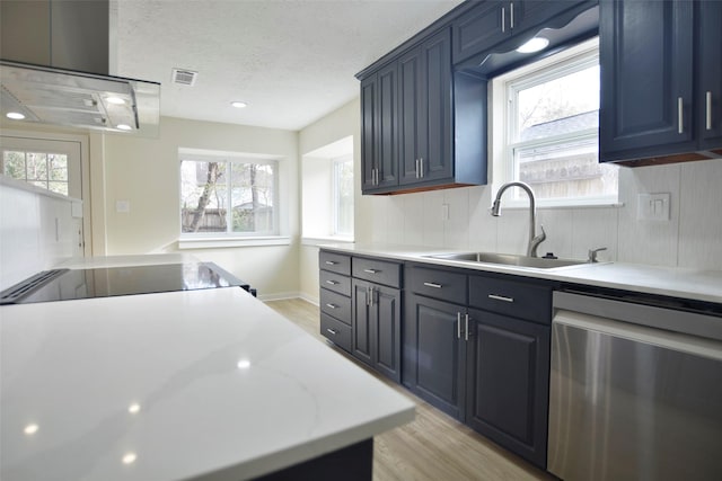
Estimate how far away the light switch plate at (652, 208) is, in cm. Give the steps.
Edges: (637, 207), (670, 207)
True size ~ 14.5 cm
Apparent size = 670 - 637 = 33 px
Focal length ~ 390 px
Distance = focal length * true size / apparent size = 390 * 14.5 / 33 = 171.4 cm
